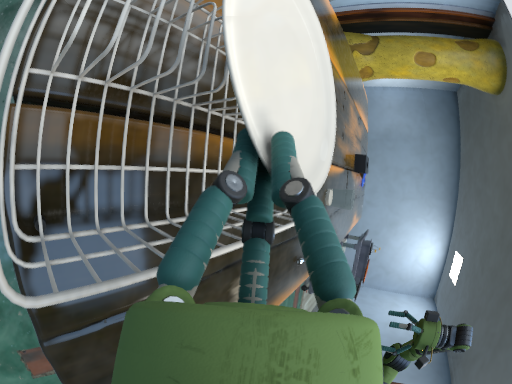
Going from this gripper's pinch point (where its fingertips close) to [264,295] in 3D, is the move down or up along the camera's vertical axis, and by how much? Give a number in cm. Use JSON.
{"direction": "down", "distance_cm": 6.9}

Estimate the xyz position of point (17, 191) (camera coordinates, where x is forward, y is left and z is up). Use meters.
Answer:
(0.122, 0.219, 0.000)

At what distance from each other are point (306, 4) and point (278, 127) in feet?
0.48

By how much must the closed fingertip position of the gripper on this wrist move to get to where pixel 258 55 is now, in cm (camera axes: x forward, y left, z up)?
(-0.7, 0.3, 6.4)

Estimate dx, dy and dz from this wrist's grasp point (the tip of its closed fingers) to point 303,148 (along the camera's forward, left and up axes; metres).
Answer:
(0.056, -0.035, 0.016)

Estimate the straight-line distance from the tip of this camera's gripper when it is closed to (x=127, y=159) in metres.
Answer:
0.18

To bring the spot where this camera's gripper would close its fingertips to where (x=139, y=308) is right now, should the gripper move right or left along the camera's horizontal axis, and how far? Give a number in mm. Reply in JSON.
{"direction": "left", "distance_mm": 31}

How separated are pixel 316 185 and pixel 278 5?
0.512 ft

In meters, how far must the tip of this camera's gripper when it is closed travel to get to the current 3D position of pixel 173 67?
0.12

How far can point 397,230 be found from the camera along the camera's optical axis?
15.236 feet

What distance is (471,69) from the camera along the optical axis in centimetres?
167.8

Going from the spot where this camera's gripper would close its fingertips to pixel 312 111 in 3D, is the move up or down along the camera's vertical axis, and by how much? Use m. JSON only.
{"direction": "up", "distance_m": 0.059}

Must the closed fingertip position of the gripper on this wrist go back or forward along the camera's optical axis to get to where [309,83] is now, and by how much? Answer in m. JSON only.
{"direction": "forward", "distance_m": 0.071}

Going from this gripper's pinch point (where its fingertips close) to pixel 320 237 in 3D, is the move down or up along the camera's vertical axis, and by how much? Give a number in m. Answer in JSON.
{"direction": "down", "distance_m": 0.035}

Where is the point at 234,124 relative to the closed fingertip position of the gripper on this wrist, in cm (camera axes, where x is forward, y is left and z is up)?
(24.8, 4.2, 9.7)

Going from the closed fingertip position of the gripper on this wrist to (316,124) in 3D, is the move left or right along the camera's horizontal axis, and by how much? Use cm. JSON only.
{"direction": "right", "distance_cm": 5.6}

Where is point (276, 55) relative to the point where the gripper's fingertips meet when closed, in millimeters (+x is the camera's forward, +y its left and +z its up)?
(12, -10, 77)

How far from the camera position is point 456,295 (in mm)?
2725

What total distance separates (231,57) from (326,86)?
180 millimetres

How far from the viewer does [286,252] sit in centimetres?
62.4
